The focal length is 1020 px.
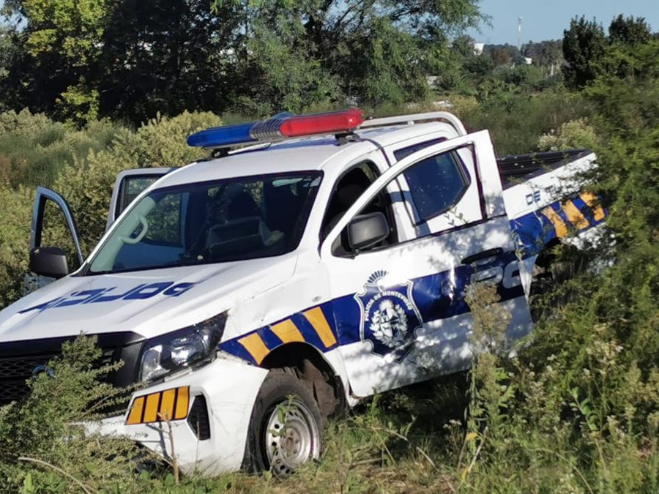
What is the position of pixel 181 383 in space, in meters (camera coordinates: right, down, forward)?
(-0.69, 0.64, 4.76)

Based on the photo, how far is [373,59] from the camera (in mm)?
35089

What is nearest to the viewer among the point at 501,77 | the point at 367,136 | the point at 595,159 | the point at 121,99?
the point at 595,159

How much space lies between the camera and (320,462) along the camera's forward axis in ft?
16.9

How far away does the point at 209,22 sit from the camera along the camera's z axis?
4549cm

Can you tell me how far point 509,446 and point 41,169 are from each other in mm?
19425

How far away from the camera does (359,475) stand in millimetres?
4924

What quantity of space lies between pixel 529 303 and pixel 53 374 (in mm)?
3210

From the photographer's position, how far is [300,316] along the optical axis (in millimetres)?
5369

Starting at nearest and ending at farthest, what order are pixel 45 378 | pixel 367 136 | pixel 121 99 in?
pixel 45 378 → pixel 367 136 → pixel 121 99

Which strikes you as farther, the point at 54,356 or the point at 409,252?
the point at 409,252

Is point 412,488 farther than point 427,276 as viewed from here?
No

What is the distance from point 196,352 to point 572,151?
3898 millimetres

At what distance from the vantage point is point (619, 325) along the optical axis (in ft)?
16.8

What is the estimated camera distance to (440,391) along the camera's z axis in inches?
241

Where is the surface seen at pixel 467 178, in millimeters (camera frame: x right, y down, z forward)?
(900, -449, 6665)

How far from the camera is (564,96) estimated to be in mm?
6302

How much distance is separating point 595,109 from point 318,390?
2.17m

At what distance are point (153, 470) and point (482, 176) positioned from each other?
9.50 ft

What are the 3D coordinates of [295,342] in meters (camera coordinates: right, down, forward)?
(-0.18, 0.50, 5.29)

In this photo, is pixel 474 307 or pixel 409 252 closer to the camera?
pixel 474 307

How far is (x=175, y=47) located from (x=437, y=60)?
14897 mm

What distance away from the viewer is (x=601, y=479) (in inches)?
157
